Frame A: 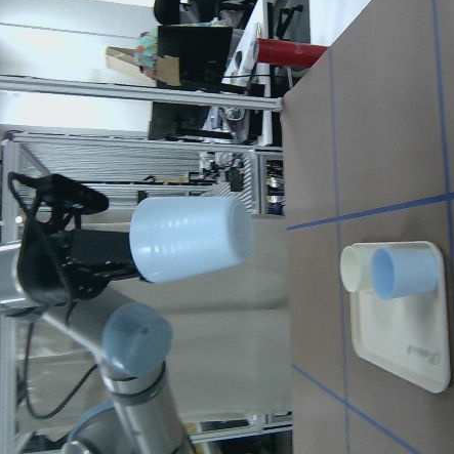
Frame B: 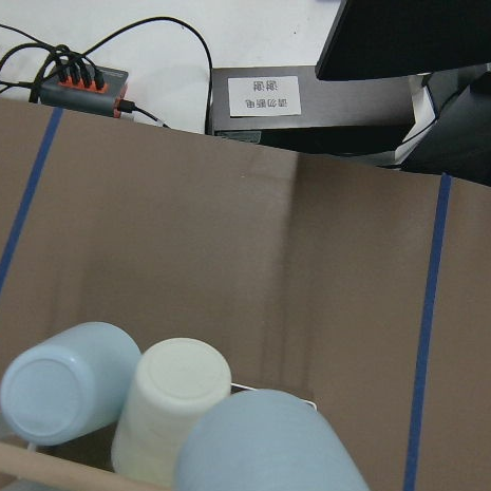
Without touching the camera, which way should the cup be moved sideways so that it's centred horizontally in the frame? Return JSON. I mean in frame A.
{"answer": "left"}
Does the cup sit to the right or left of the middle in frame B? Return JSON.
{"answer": "left"}
